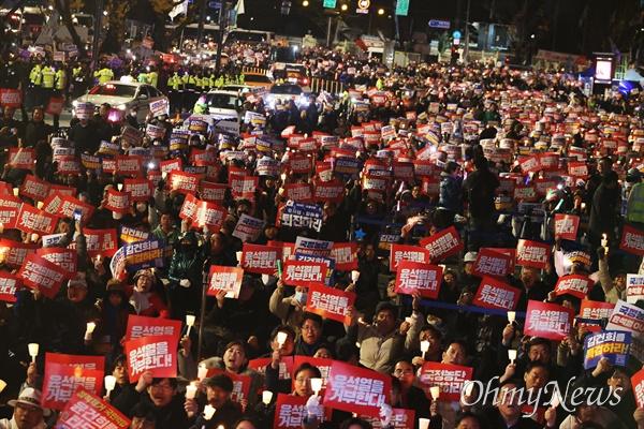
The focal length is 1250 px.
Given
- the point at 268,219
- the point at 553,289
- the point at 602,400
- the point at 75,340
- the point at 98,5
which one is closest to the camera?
the point at 602,400

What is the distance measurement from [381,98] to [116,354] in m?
29.0

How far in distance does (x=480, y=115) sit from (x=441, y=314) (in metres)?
22.9

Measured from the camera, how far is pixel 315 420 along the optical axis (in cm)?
770

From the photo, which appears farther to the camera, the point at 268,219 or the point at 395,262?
the point at 268,219

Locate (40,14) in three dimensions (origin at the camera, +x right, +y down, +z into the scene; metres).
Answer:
(-14.35, -10.19, 63.88)

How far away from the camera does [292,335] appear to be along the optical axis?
9.22 metres

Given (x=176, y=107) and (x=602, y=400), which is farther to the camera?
(x=176, y=107)

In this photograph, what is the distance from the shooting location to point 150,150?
18.7 m

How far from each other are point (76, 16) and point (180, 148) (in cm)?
4108

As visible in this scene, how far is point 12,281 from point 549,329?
4.33 meters

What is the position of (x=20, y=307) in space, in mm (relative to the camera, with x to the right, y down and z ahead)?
(-2473, 763, 10305)

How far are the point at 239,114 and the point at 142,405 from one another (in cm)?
2468

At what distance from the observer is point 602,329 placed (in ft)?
31.0

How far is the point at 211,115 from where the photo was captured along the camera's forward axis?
104ft

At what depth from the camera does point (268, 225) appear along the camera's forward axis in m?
13.2

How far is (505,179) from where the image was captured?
61.2 ft

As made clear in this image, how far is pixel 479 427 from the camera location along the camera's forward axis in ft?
24.4

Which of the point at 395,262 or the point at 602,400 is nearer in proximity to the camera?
the point at 602,400

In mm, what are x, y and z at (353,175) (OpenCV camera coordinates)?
(494, -611, 19562)

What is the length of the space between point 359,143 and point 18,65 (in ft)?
54.2

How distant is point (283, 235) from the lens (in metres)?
14.2

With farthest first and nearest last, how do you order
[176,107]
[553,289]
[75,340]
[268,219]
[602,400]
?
[176,107] > [268,219] > [553,289] > [75,340] > [602,400]
